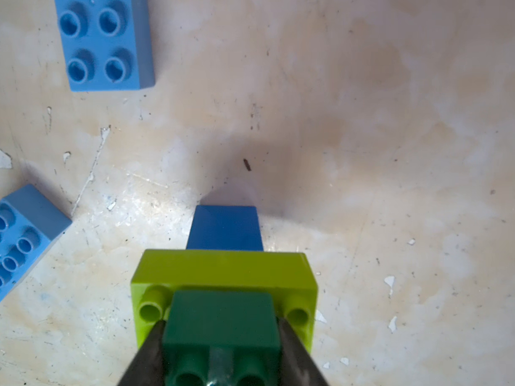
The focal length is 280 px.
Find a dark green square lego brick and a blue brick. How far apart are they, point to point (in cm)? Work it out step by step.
Dark green square lego brick: at (220, 337), depth ≈ 7.9 cm
Blue brick: at (21, 230), depth ≈ 14.7 cm
Difference across the image ≈ 10.5 cm
Depth difference = 14.7 − 7.9 = 6.8 cm
Distance = √(difference across the image² + depth difference²) = √(10.5² + 6.8²) = 12.5 cm
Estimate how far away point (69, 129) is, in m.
0.15
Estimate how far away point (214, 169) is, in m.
0.14
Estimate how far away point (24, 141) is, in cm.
15.3
